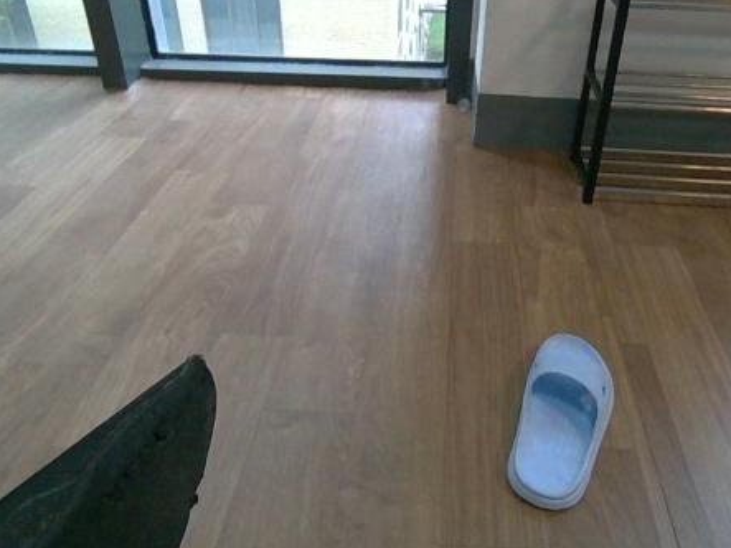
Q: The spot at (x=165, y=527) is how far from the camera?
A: 9.0 cm
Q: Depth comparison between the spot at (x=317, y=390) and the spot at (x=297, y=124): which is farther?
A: the spot at (x=297, y=124)
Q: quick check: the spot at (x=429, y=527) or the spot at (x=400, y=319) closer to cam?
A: the spot at (x=429, y=527)
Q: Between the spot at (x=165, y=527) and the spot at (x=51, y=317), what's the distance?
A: 93.6 cm
